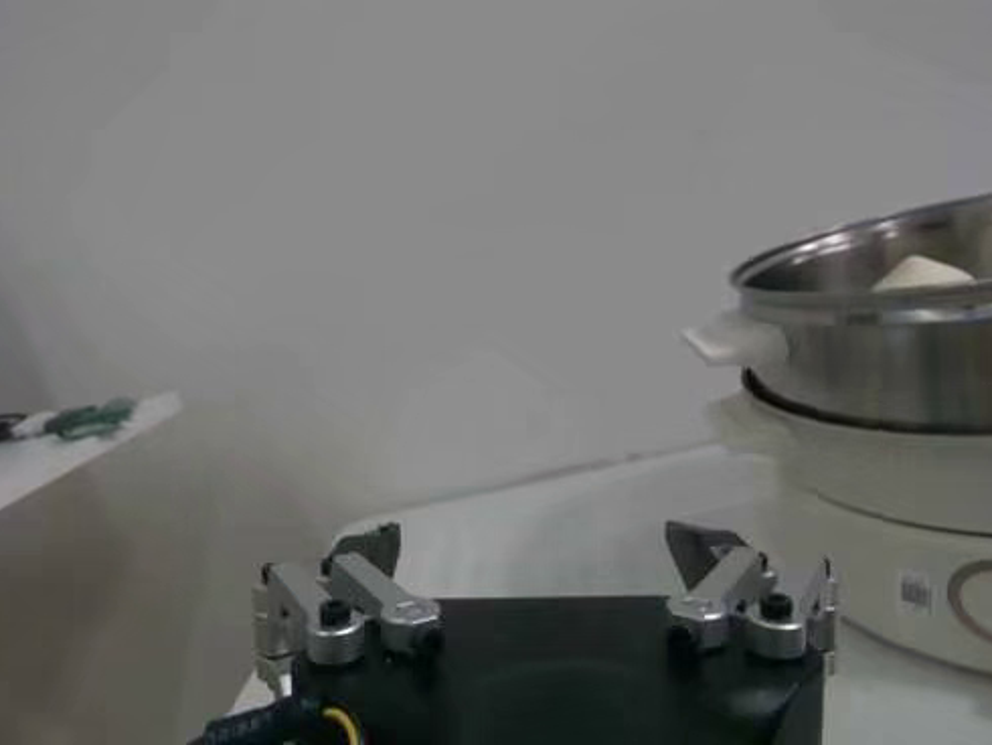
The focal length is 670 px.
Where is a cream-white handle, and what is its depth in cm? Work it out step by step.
Pixel: (739, 343)
Edges: (687, 340), (784, 340)
Apparent span = 784 - 687 = 97 px
Actual span ≈ 6.1 cm
Distance from the camera = focal length · actual span / apparent span = 670 · 6.1 / 97 = 42.1 cm
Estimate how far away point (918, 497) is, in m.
0.34
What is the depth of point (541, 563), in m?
0.59
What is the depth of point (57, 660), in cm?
90.0
